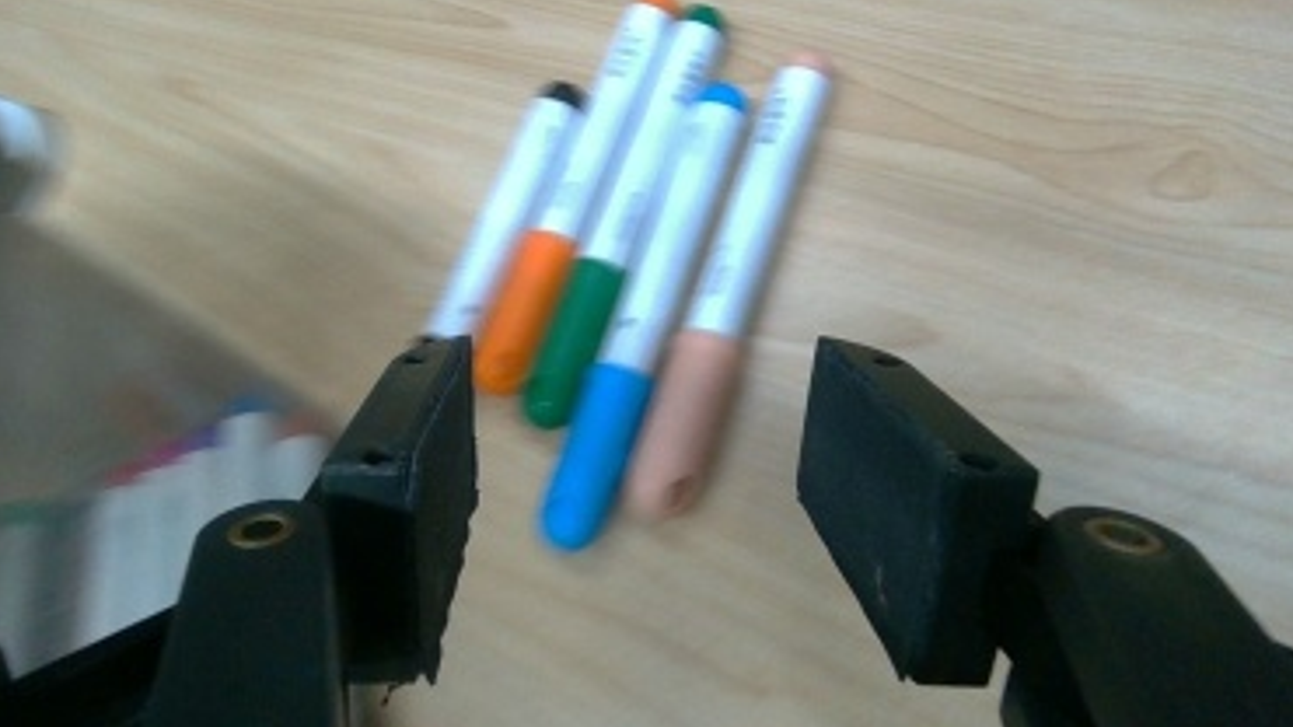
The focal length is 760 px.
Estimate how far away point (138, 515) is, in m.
0.22
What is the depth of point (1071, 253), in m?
0.18
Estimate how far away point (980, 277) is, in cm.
18.7
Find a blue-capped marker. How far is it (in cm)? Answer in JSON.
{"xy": [620, 375], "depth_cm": 19.1}
